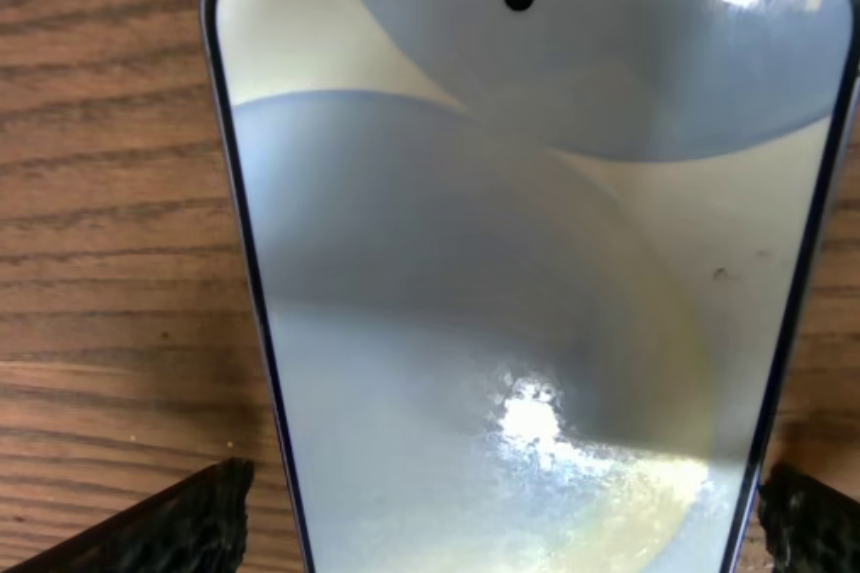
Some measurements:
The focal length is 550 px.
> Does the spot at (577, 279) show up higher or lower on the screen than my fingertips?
Higher.
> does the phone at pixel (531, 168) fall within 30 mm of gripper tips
No.
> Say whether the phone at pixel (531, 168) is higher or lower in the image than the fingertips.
Higher.
